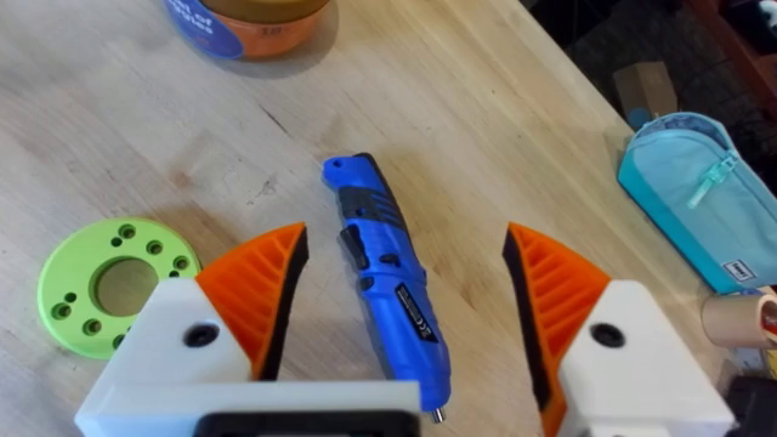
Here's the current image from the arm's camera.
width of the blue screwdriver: 54 mm
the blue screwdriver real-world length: 204 mm
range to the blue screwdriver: 329 mm
